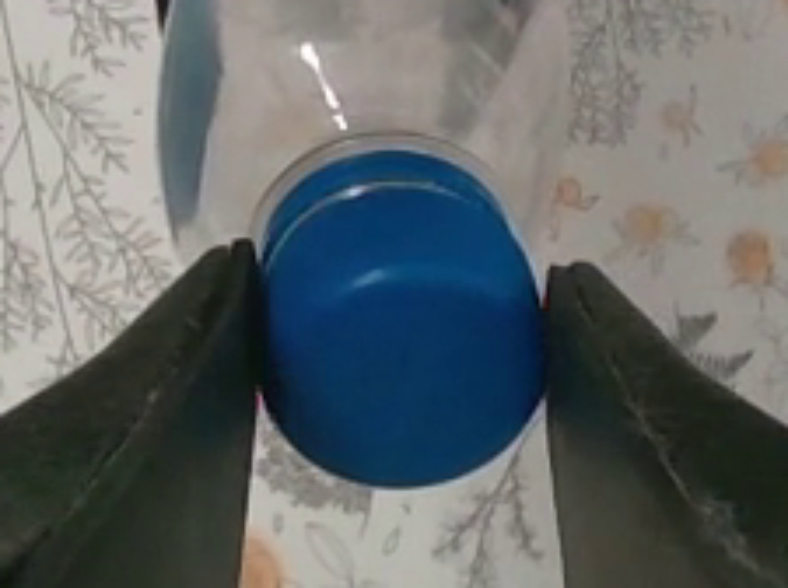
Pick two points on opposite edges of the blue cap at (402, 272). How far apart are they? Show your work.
True span ~ 3.5 cm
Endpoints: (402, 152), (402, 484)
Span in pixels = 484 - 152 = 332 px
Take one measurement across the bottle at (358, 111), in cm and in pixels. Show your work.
True span ~ 5.2 cm
Endpoints: (164, 99), (562, 125)
Span in pixels = sqrt((562 - 164)**2 + (125 - 99)**2) = 399 px
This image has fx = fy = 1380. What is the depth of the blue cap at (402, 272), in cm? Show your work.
Distance = focal length * true span / span in pixels = 1380 * 3.5 / 332 = 14.5 cm
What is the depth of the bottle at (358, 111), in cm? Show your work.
Distance = focal length * true span / span in pixels = 1380 * 5.2 / 399 = 18.0 cm
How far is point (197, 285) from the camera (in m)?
0.131
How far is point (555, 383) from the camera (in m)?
0.134
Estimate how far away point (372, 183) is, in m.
0.145
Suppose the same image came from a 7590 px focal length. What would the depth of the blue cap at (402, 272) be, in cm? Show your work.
Distance = focal length * true span / span in pixels = 7590 * 3.5 / 332 = 80.0 cm
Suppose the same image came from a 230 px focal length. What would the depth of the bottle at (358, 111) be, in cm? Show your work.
Distance = focal length * true span / span in pixels = 230 * 5.2 / 399 = 3.0 cm
